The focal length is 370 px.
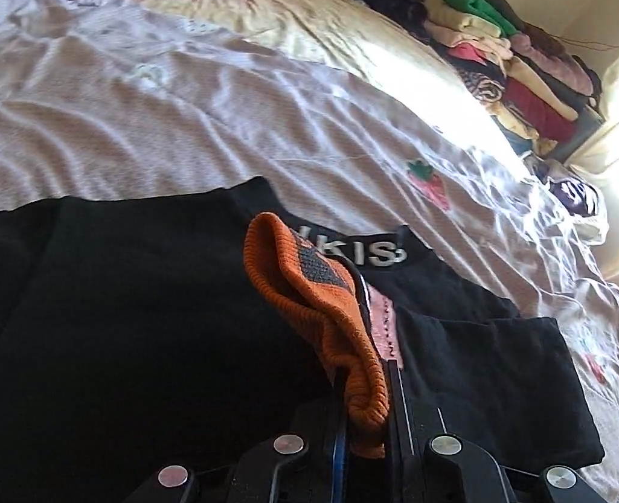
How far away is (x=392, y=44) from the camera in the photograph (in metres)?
0.99

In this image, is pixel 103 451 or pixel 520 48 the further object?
pixel 520 48

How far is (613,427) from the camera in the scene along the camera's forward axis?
279mm

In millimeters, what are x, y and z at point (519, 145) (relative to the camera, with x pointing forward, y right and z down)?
(1529, 980, -532)

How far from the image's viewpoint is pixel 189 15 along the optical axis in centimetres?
49.6

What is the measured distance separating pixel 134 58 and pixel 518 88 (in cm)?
168.0

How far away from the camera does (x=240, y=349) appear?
0.17 m

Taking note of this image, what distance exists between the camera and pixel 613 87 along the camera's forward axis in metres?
1.39

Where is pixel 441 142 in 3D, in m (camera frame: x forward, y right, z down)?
(0.499, 0.186, -0.161)

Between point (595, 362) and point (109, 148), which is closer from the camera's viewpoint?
point (109, 148)

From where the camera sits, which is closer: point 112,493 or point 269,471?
point 269,471

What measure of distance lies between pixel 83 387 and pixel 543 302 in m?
0.44

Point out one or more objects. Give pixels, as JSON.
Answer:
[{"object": "sock", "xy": [327, 322]}]

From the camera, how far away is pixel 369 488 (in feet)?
0.48

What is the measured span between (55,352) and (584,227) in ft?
5.70

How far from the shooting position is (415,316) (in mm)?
222

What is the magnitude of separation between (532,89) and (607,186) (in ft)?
2.11

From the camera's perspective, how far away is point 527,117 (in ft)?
4.85
